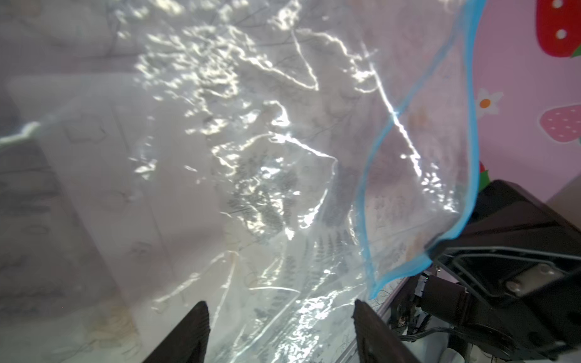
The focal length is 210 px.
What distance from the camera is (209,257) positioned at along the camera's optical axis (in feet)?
0.42

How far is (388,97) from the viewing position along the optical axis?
259 millimetres

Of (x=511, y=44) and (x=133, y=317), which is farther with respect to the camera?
(x=511, y=44)

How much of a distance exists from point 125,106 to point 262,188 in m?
0.09

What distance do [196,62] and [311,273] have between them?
0.579 feet

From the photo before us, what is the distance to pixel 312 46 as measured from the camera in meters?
0.17

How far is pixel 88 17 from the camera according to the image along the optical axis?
3.38 inches

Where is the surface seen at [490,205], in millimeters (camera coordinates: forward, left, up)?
(178, -163, -19)

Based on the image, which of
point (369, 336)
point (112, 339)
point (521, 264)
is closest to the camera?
point (369, 336)

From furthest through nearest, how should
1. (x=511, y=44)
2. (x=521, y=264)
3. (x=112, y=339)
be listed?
(x=511, y=44) → (x=521, y=264) → (x=112, y=339)

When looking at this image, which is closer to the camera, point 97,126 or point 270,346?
point 97,126

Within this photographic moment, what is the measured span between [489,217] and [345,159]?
0.370 feet

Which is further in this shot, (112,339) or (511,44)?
(511,44)

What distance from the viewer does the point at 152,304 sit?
10.8 centimetres

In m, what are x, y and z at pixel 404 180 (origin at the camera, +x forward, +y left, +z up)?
(0.317, -0.167, 0.000)

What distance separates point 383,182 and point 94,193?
0.907ft

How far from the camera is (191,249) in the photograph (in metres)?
0.12

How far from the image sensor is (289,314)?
18.0cm

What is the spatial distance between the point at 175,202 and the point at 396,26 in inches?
11.49

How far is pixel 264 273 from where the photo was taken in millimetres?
157

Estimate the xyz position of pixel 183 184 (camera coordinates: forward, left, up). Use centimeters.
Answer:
(11.4, 5.9, -0.2)

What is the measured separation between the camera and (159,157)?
0.346 ft

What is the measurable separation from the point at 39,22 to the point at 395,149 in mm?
310
